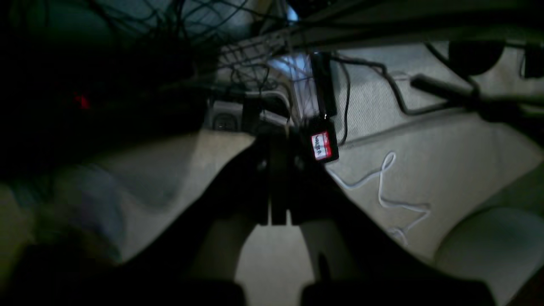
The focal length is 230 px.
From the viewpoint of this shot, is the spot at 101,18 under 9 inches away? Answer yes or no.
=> No.
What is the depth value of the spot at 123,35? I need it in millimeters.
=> 332
